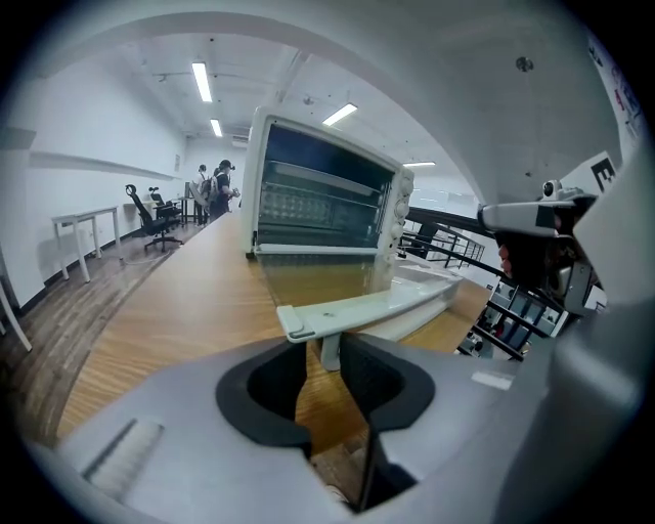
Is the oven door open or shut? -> The oven door is open, folded down toward the gripper.
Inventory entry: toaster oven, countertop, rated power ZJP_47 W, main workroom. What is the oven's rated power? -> The oven's rated power is listed as ZJP_47 W.
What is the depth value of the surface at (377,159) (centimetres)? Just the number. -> 31.4
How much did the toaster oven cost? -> Can't tell from the photo.
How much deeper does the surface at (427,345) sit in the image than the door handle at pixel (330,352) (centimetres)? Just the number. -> 4.0
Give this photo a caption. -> A robot gripper reaches toward a white toaster oven on a wooden table in a bright room.
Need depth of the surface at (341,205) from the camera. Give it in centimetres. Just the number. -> 38.0
